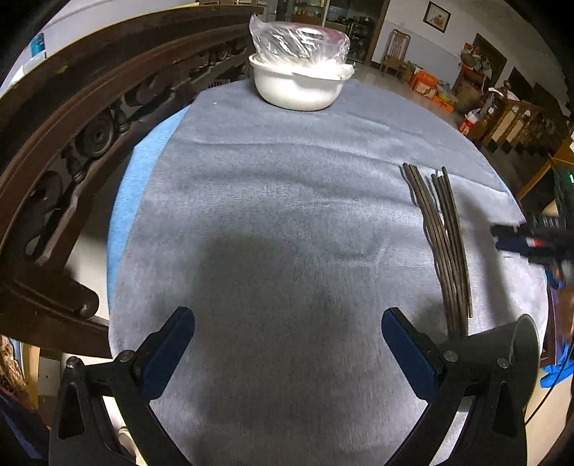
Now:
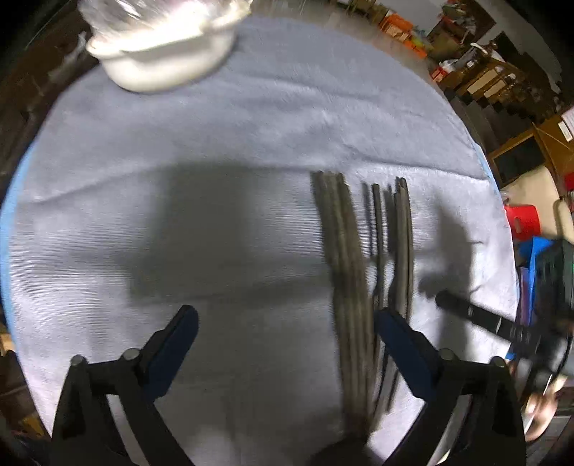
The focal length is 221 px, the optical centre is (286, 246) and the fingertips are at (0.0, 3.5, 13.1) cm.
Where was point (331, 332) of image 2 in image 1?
[426, 241]
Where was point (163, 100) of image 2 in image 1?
[302, 115]
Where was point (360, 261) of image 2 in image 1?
[433, 205]
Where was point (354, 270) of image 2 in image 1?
[432, 209]
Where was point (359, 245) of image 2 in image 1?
[431, 198]
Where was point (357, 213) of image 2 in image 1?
[426, 186]
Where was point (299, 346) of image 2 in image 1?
[407, 247]
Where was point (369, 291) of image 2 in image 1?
[442, 222]
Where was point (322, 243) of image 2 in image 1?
[412, 196]
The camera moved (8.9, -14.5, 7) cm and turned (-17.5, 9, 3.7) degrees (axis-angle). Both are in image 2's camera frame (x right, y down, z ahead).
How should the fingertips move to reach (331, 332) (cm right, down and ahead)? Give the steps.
Match in image 1: (426, 241)
Lens distortion: significant, but it mostly cancels in the depth
Without the rotation = (426, 241) rotated by (17.5, -9, -3.7) degrees = (385, 166)
Shift in y = 166 - 332 = -166 px
Pixels from centre = 166 - 246 = -80 px
Depth = (focal length * move down - pixels from centre * move ahead) / shift = (221 * (-14.5) - (-80) * 7) / (-166) = (-3204.5 - (-560)) / (-166) = -2644.5 / (-166) = 15.9 cm
Right of the camera ≈ 3.5 cm
Down from the camera ≈ 6.6 cm
Offset = (right, down, depth) - fingertips = (3.5, 6.6, 15.9) - (0.0, 3.5, 13.1) = (3.5, 3.1, 2.8) cm
If I closed now, would that point be between the fingertips? no
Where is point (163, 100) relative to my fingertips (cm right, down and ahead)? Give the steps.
Match in image 1: (302, 115)
Lens distortion: too large to triangulate
Estimated depth ≈ 15.8 cm
Right of the camera ≈ -12.2 cm
Down from the camera ≈ -14.6 cm
Offset = (right, down, depth) - fingertips = (-12.2, -14.6, 15.8) - (0.0, 3.5, 13.1) = (-12.2, -18.1, 2.7) cm
If I closed now, would that point be between the fingertips? no
